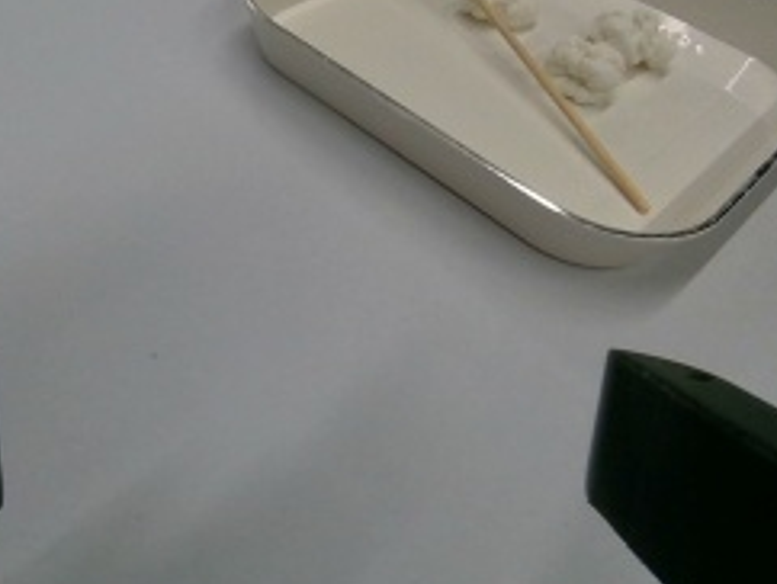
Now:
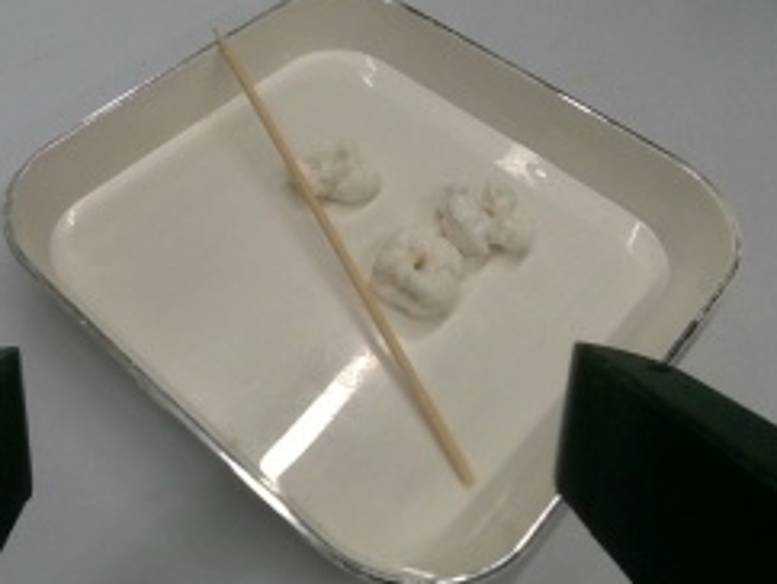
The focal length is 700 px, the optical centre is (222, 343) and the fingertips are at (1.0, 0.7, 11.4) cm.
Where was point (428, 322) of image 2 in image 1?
[594, 108]
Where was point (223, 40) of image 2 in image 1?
out of view
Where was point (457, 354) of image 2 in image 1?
[619, 131]
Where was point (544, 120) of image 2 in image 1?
out of view
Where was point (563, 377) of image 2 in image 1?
[701, 162]
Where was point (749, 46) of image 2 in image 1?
out of view
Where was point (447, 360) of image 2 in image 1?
[613, 134]
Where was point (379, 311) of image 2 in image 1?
[557, 94]
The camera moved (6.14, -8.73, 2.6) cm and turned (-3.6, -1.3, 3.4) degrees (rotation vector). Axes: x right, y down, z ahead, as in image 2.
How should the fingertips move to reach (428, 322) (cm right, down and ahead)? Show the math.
In image 1: (594, 108)
Lens distortion: small
Corrected for the turn = (594, 108) rotated by (3.6, 1.3, -3.4) degrees = (608, 31)
Parallax in y = 31 - 322 = -291 px
Pixels from centre = 31 - 343 = -312 px
Depth = (focal length * move down - pixels from centre * move ahead) / parallax = (700 * (-8.73) - (-312) * 2.6) / (-291) = (-6111 - (-811.2)) / (-291) = -5299.8 / (-291) = 18.2 cm
Right of the camera = (x - centre x) * depth / focal length = (428 - 222) * 18.2 / 700 = 5.4 cm
Down from the camera = (y - centre y) * depth / focal length = (322 - 343) * 18.2 / 700 = -0.5 cm
Offset = (right, down, depth) - fingertips = (5.4, -0.5, 18.2) - (1.0, 0.7, 11.4) = (4.4, -1.2, 6.8) cm
Would the fingertips close on that exact spot? no
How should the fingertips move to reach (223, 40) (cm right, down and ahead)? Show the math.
In image 1: out of view, so can't triangulate
Depth by eye ~ 21.1 cm
Right of the camera = (x - centre x) * depth / focal length = (223 - 222) * 21.1 / 700 = 0.0 cm
Down from the camera = (y - centre y) * depth / focal length = (40 - 343) * 21.1 / 700 = -9.1 cm
Offset = (right, down, depth) - fingertips = (0.0, -9.1, 21.1) - (1.0, 0.7, 11.4) = (-1.0, -9.8, 9.7) cm
Would the fingertips close on that exact spot? no
